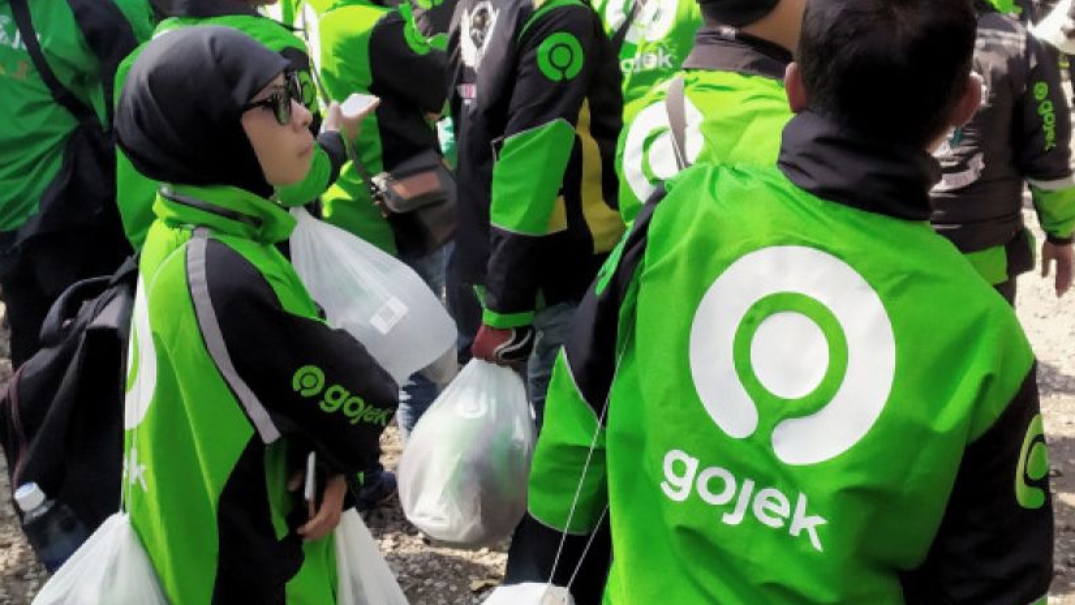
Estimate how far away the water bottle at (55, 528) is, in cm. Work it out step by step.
Endpoints: (13, 491), (71, 555)
Real span ~ 16.0 cm
Apparent span = sqrt((71 - 13)**2 + (555 - 491)**2) = 86 px
Focal length ~ 1280 px
Distance = focal length * real span / apparent span = 1280 * 16.0 / 86 = 238.1 cm
